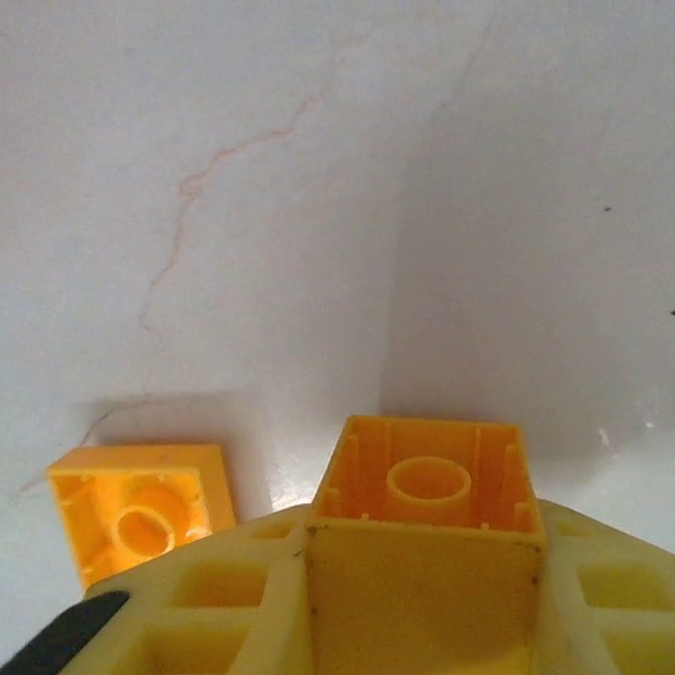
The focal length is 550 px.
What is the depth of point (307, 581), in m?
0.067
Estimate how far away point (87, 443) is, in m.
0.118
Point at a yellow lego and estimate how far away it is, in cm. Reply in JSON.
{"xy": [134, 502], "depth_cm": 10.8}
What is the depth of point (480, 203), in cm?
9.5
